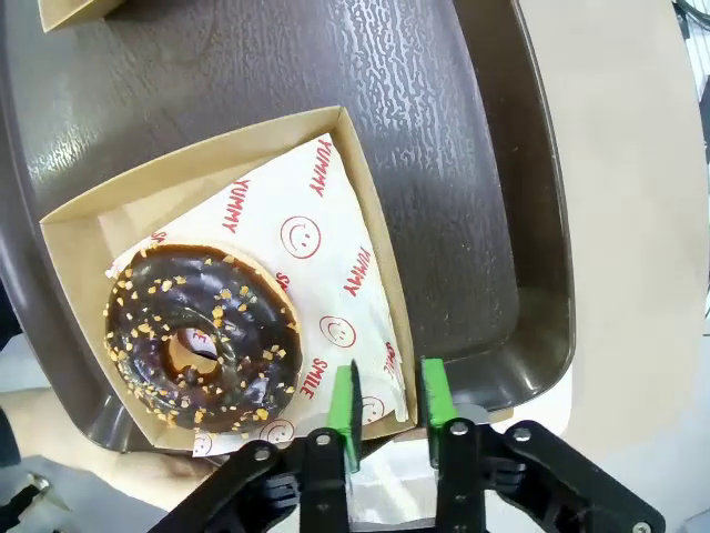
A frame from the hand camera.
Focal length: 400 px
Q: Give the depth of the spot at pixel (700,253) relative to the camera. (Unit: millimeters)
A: 379 millimeters
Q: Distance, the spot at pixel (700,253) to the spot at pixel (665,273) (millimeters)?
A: 70 millimeters
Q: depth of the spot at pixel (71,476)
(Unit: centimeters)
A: 187.2 centimeters
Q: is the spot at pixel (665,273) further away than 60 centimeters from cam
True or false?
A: false
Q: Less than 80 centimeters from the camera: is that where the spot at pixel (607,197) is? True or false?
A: true
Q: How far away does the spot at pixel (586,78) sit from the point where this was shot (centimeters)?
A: 32.6 centimeters
